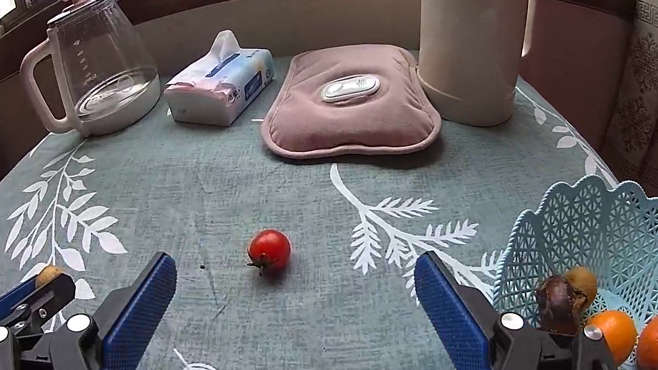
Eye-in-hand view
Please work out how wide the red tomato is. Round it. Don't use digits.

Three centimetres.

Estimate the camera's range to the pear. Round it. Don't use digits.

Fifteen centimetres.

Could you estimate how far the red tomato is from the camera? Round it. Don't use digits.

Twenty centimetres.

